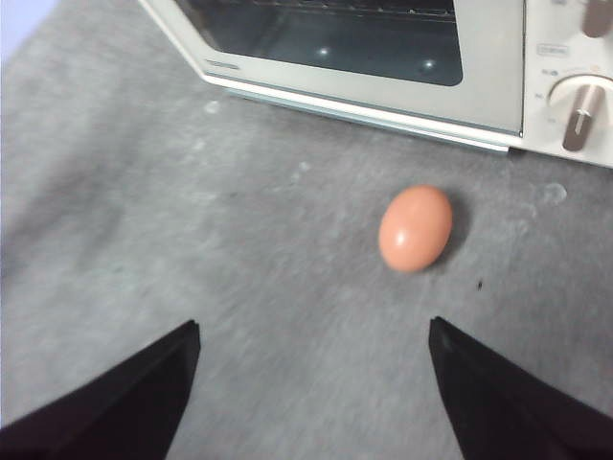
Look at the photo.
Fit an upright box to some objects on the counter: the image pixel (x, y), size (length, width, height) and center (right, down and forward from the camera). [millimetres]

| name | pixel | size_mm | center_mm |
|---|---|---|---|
| brown egg | [415, 229] | [56, 40, 35] | [72, 3, 280] |

